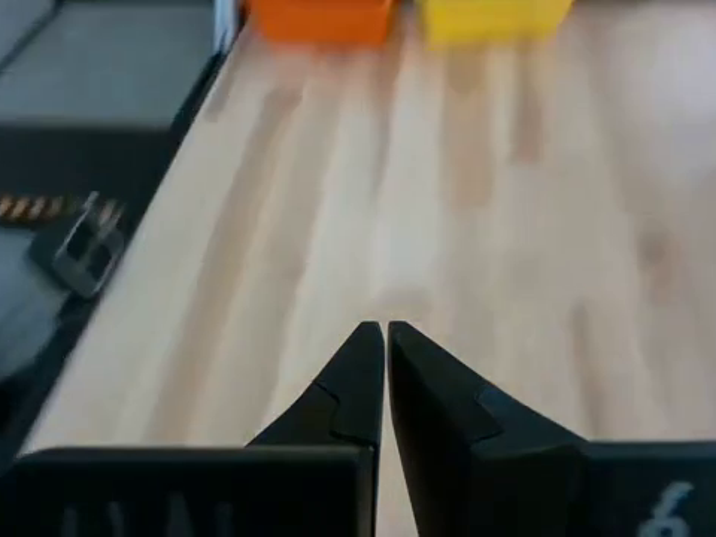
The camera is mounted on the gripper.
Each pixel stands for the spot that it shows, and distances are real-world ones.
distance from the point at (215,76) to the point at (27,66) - 214.3 centimeters
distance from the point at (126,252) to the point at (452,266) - 23.8 centimeters
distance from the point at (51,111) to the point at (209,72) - 174.7 centimeters
